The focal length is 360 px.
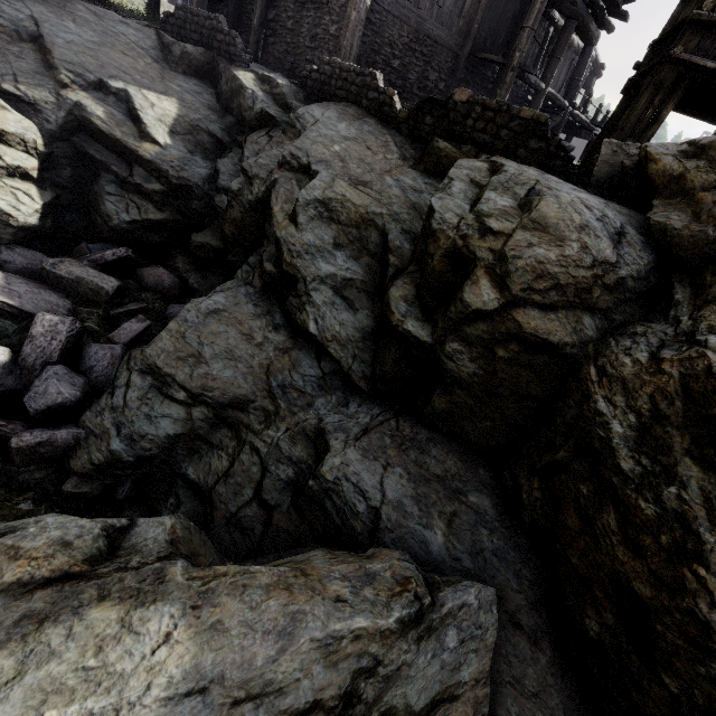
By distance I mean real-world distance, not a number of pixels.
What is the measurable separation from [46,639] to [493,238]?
480 cm

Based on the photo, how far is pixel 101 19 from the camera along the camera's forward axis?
8.16m

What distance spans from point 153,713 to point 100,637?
0.55 m

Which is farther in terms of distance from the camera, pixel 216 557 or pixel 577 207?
pixel 577 207

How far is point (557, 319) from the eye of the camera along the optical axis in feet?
12.4

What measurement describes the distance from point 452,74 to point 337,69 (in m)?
7.35

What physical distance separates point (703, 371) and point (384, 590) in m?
3.11

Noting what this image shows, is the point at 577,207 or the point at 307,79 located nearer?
the point at 577,207

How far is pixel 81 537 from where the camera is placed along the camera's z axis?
8.64 ft

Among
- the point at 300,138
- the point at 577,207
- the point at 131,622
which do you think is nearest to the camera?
the point at 131,622

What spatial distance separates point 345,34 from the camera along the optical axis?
32.5ft

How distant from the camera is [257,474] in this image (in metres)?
4.92

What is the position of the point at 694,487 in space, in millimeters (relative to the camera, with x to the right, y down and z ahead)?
(2606, 1002, 2775)

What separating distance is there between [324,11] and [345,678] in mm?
14780

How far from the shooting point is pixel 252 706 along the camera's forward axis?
222 cm

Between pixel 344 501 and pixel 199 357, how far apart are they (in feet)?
10.4

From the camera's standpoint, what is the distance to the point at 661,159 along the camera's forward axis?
13.7 ft

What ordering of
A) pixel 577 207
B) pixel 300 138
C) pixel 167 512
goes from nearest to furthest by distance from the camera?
pixel 577 207 → pixel 167 512 → pixel 300 138

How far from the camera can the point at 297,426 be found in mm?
5176

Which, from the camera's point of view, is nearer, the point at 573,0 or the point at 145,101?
the point at 145,101

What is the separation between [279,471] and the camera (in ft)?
16.1

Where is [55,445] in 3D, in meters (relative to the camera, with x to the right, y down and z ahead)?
(-4.35, 1.26, 5.14)

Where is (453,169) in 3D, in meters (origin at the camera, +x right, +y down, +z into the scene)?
(1.40, -2.76, 5.25)
